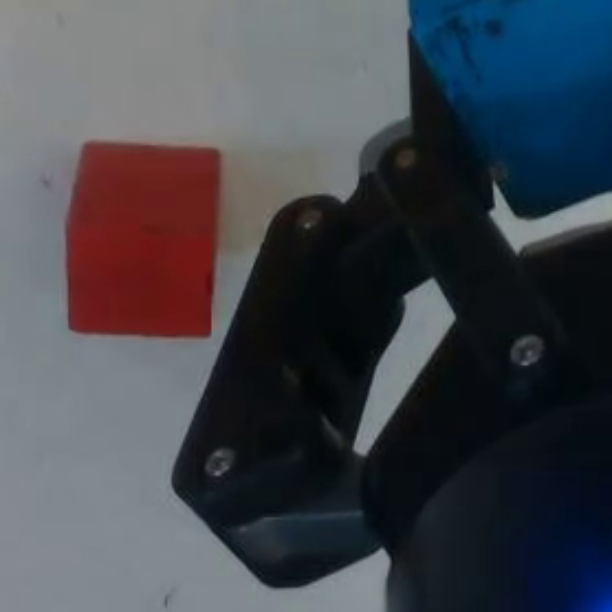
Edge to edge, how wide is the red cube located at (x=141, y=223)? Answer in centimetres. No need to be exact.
I'd say 5 cm.
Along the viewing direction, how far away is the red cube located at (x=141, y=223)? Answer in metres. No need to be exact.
That's 0.44 m.
